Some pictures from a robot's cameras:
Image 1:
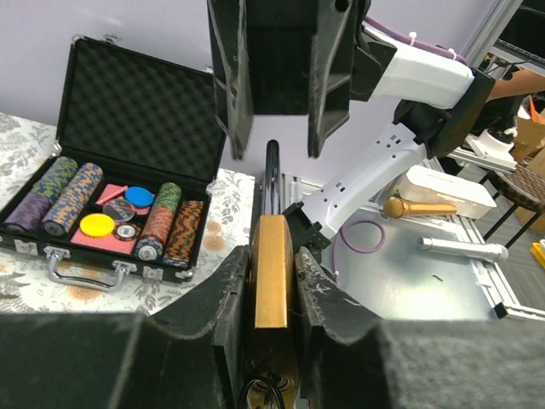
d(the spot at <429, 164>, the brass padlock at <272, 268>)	121.8cm
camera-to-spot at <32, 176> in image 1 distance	61.0cm
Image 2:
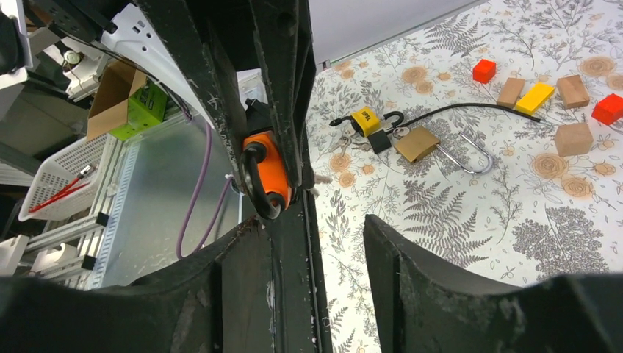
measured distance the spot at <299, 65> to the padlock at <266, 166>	5.5cm
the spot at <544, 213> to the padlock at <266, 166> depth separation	23.2cm
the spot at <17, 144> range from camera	203.4cm
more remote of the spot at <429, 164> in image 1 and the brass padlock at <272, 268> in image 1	the spot at <429, 164> in image 1
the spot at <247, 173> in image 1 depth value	89.0cm
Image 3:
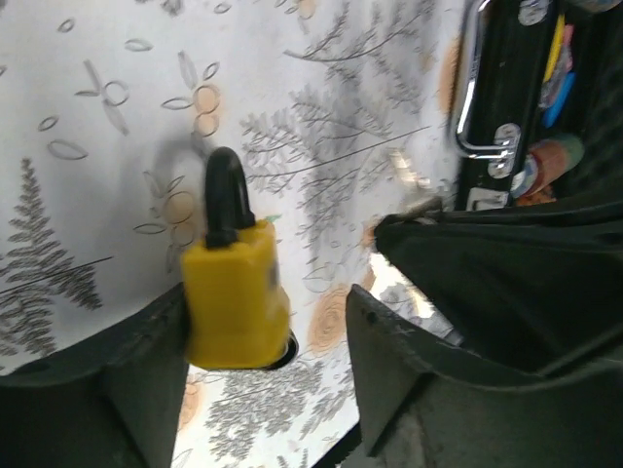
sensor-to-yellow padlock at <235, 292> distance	11.6cm
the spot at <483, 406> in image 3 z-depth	5.2cm
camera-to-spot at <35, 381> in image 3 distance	5.7cm
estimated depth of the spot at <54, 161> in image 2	114.2cm
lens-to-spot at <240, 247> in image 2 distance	10.7cm
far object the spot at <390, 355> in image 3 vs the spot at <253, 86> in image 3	the spot at <253, 86> in image 3
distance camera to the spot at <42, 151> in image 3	10.1cm
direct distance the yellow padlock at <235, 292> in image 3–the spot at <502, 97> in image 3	25.4cm
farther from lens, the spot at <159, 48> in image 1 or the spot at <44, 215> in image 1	the spot at <159, 48> in image 1
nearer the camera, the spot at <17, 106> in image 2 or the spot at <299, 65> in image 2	the spot at <299, 65> in image 2
